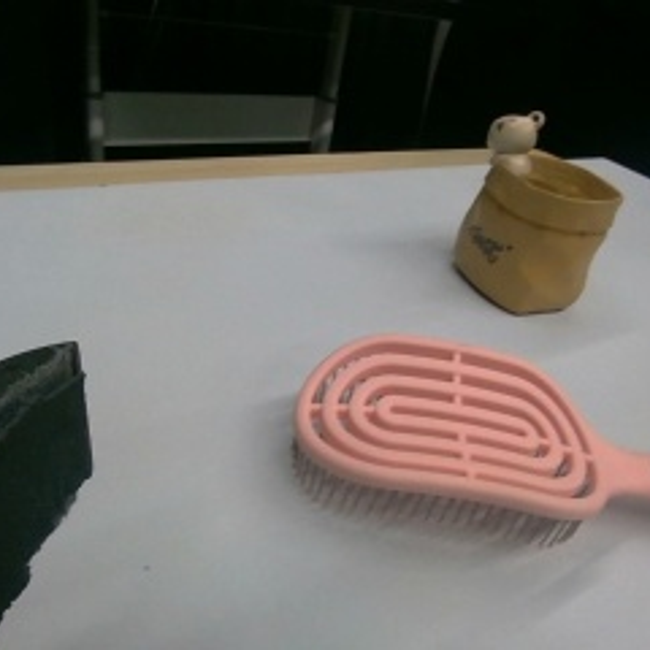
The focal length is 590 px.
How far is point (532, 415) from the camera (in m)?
0.231
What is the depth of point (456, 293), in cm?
37.1
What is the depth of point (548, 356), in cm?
33.1
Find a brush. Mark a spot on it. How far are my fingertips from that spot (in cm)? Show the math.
Where the fingertips would meet: pixel (372, 364), depth ≈ 11.4 cm
Brush: pixel (453, 440), depth ≈ 21.6 cm
Ahead = object depth − fingertip depth = 21.6 − 11.4 = 10.2 cm
Right of the fingertips ≈ 3.9 cm
Down from the fingertips ≈ 3.5 cm
Distance = √(ahead² + right² + down²) = √(10.2² + 3.9² + 3.5²) = 11.5 cm
